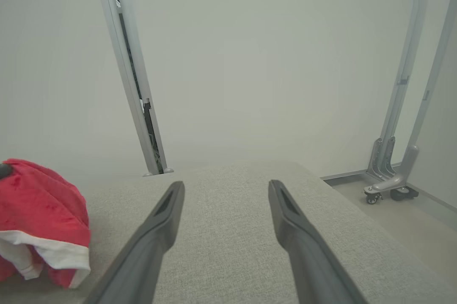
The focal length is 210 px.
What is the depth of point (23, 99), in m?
0.599
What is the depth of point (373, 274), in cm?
23.1
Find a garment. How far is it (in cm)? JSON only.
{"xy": [25, 212], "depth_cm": 18.2}
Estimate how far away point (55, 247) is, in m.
0.185
